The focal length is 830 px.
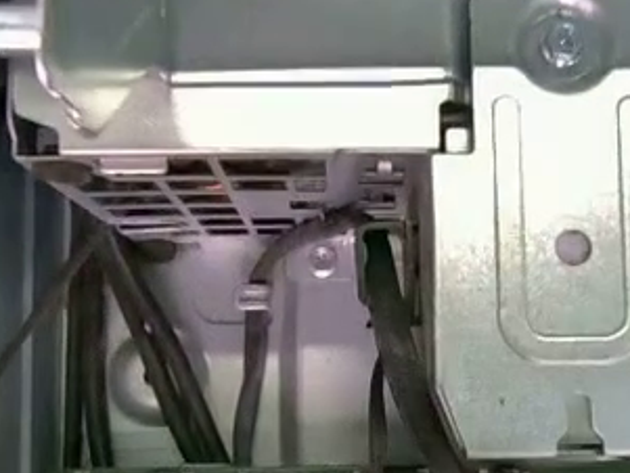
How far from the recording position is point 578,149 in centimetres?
14.4

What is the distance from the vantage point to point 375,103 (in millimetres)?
148

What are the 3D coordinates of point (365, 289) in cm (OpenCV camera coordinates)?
(1.0, 1.1, 16.2)

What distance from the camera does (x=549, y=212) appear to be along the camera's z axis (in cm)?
14.2

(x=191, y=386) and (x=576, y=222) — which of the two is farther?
(x=191, y=386)

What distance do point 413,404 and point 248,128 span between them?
0.057 meters

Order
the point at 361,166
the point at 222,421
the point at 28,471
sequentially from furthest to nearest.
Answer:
the point at 222,421, the point at 28,471, the point at 361,166

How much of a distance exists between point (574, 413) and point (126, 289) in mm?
133

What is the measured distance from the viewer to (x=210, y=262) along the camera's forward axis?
24.2 centimetres

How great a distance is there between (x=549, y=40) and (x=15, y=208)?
5.33 inches

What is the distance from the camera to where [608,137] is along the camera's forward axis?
0.144 metres

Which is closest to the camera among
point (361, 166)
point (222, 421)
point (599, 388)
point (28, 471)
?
point (599, 388)

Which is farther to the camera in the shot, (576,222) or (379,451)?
(379,451)

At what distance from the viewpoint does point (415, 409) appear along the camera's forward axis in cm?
14.7

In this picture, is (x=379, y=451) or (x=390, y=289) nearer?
(x=390, y=289)

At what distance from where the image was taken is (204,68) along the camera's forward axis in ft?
0.485

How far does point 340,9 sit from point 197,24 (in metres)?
0.025

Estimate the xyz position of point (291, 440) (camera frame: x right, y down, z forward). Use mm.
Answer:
(-6, 57, 230)

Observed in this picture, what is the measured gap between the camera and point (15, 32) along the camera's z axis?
0.090 meters

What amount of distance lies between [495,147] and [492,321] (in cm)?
3.0

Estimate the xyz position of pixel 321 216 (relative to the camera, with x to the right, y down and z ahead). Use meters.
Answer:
(0.002, -0.004, 0.202)

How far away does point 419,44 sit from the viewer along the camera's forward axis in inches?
5.84
